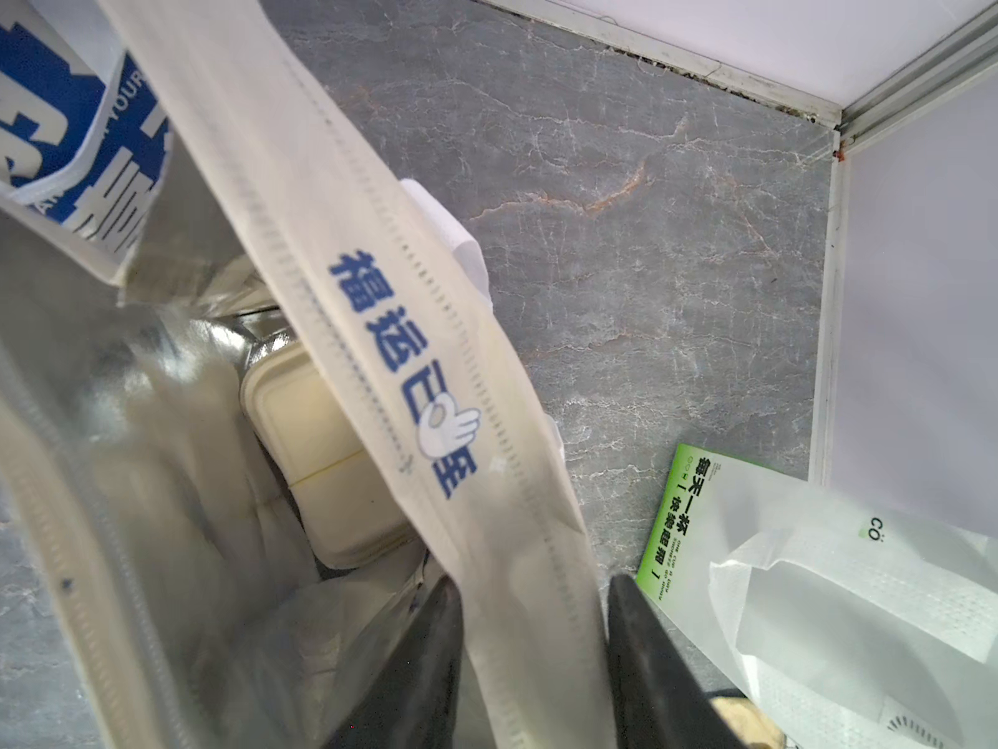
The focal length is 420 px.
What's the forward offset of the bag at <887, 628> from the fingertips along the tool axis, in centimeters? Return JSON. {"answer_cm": 5.9}
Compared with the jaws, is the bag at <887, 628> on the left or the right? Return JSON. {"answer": "right"}
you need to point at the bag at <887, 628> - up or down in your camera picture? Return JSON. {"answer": "down"}
